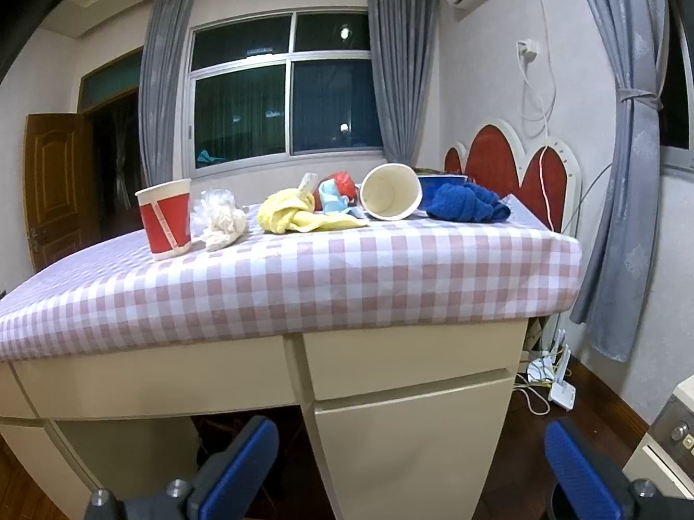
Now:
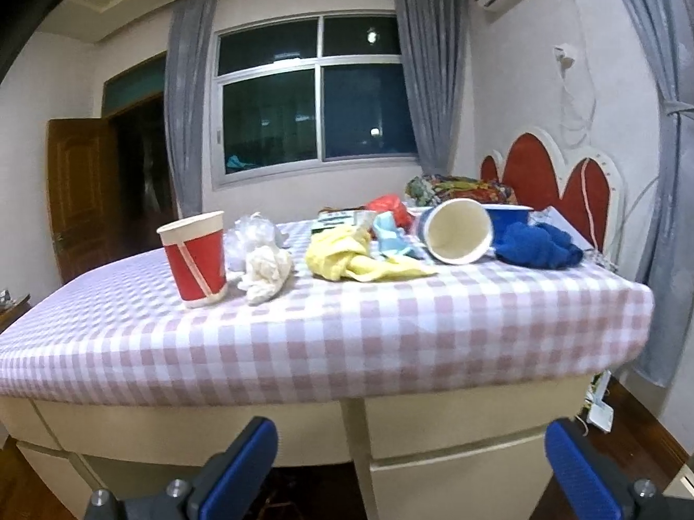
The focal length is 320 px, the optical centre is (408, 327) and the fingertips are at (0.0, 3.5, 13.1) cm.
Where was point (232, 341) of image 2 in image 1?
[191, 279]
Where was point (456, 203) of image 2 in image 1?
[389, 168]
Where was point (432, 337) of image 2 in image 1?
[358, 272]
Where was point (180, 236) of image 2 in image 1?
[154, 197]
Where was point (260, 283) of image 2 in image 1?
[217, 233]
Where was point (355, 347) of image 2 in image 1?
[292, 280]
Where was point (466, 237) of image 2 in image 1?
[399, 198]
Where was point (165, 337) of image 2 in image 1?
[136, 281]
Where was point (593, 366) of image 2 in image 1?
[520, 311]
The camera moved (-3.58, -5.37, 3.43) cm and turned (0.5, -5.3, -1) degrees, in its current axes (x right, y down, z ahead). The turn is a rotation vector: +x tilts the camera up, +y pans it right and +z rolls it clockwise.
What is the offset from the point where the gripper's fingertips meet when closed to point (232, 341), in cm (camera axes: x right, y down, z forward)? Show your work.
Match in image 1: (191, 279)
Lens distortion: too large to triangulate
Depth: about 21.2 cm
Right of the camera: about -13.1 cm
Down from the camera: about 1.1 cm
Offset = (right, down, depth) - fingertips = (-13.1, 1.1, 21.2) - (0.0, 3.5, 13.1) = (-13.1, -2.4, 8.1) cm
Between the fingers? no
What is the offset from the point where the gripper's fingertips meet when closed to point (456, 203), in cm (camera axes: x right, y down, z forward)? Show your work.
Match in image 1: (389, 168)
Lens distortion: too large to triangulate
Depth: about 29.3 cm
Right of the camera: about 4.7 cm
Down from the camera: about -12.0 cm
Offset = (right, down, depth) - fingertips = (4.7, -12.0, 29.3) - (0.0, 3.5, 13.1) = (4.7, -15.5, 16.2) cm
Between the fingers? no
